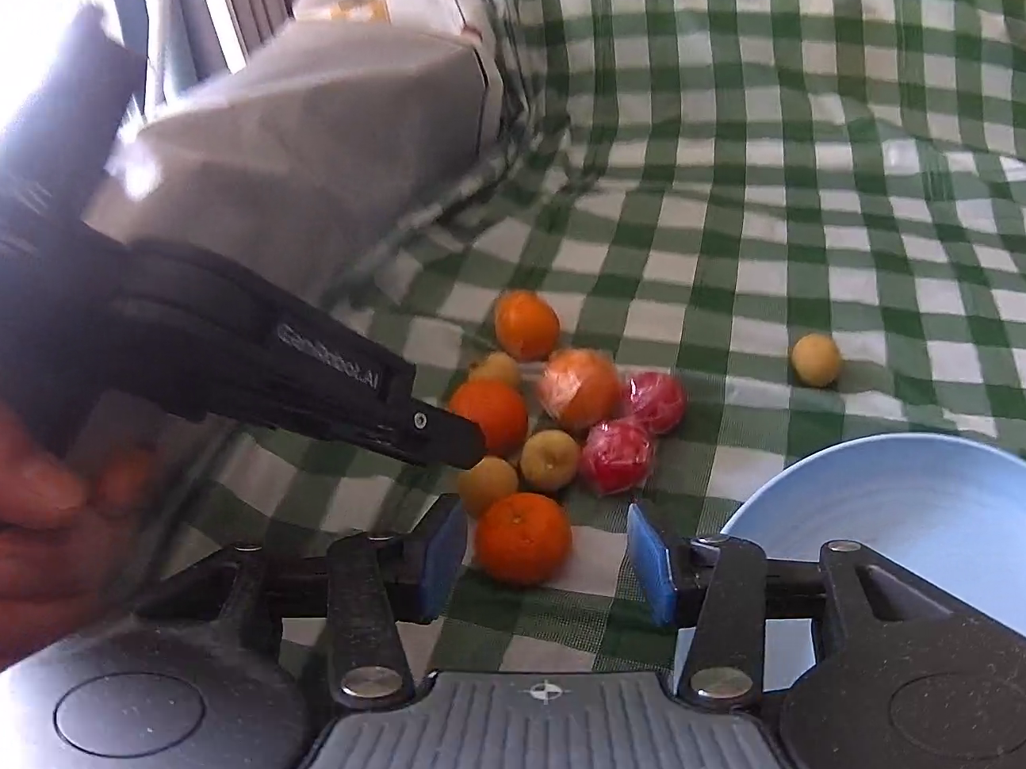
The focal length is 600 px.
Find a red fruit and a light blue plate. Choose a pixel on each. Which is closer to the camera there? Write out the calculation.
Red fruit: pixel (617, 456), depth: about 24.4 cm
Light blue plate: pixel (970, 517), depth: about 20.2 cm
Compare the depths: 20.2 < 24.4
Closer: light blue plate
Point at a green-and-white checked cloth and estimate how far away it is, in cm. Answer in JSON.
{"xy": [863, 91], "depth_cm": 44.4}
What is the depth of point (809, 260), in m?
0.360
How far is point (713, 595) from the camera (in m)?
0.077
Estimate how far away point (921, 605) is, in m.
0.068
